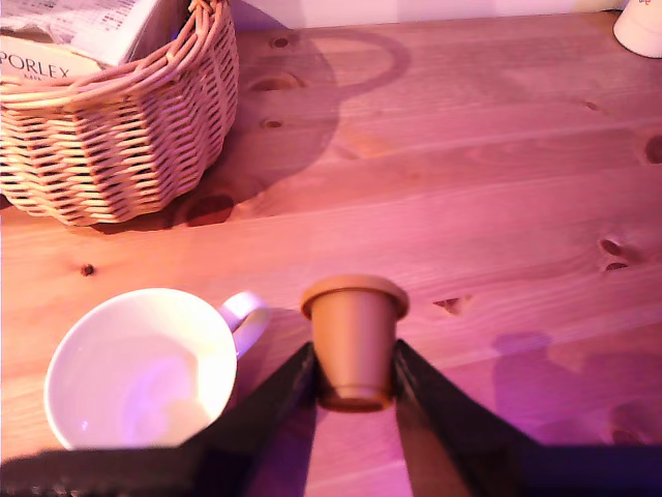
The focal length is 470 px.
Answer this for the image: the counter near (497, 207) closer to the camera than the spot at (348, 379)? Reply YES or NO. NO
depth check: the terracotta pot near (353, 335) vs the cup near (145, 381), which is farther the cup
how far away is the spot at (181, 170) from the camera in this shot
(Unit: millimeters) 318 mm
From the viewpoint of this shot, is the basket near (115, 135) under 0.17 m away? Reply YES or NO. NO
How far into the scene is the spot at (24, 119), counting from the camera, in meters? 0.245 m
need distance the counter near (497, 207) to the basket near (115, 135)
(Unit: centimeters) 28.6 cm
